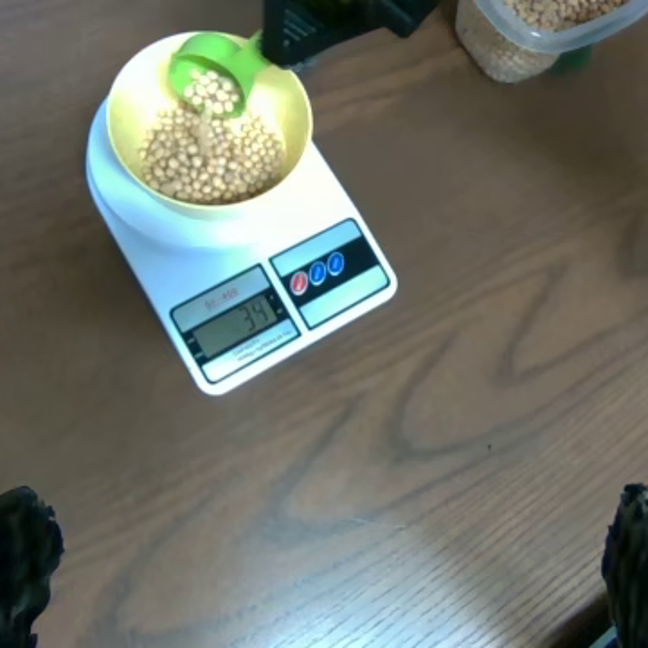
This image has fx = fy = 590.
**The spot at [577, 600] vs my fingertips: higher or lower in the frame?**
lower

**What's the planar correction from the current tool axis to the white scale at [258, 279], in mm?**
left by 52 millimetres; down by 70 millimetres

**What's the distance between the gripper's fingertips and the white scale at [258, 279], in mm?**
about 299 millimetres

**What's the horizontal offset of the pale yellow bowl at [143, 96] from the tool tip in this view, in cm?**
left by 12.1 centimetres

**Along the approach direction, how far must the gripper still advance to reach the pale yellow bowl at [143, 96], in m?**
about 0.317 metres

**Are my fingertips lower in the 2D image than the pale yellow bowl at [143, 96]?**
yes

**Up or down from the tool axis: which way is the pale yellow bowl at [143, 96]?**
up

